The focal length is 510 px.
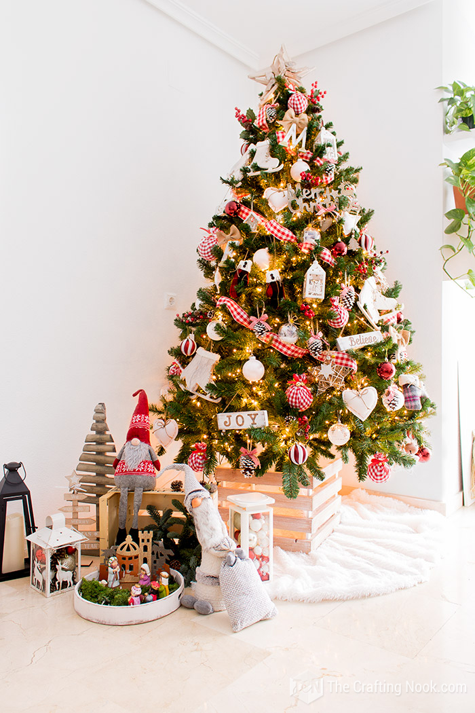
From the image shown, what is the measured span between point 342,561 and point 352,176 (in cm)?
155

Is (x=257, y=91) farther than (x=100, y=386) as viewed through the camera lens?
Yes

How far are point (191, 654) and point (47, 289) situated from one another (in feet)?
4.64

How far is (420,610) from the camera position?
1.54 meters

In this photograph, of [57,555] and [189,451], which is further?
[189,451]

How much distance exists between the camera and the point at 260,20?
271 cm

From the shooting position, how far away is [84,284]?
2184mm

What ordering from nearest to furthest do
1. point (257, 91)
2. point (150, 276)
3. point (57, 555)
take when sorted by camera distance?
point (57, 555) < point (150, 276) < point (257, 91)

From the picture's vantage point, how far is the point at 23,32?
196cm

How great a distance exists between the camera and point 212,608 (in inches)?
59.7

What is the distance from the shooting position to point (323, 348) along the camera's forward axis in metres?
1.96

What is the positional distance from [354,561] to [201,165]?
6.79 ft

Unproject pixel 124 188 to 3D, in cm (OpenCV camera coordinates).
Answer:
(-52, -77, 235)

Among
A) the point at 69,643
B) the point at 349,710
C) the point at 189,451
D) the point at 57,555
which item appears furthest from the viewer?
the point at 189,451

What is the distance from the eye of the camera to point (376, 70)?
2.71m

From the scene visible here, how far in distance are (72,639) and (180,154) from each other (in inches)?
86.1

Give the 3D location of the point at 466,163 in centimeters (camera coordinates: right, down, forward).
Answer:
(105, -88, 236)

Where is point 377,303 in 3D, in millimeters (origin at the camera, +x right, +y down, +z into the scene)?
(573, -218, 2105)

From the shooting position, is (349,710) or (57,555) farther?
(57,555)

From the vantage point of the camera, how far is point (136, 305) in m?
2.41

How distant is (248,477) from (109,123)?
5.41 feet

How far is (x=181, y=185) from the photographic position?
263 centimetres

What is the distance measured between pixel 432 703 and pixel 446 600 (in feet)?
1.75
